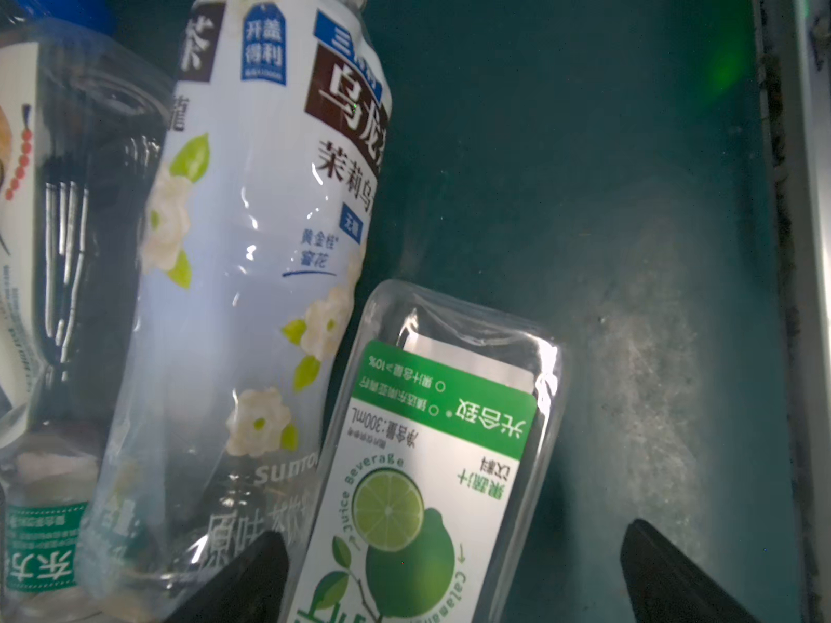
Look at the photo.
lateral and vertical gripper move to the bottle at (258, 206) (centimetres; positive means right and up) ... (-5.1, 7.6)
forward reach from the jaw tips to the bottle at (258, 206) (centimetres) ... 4.2
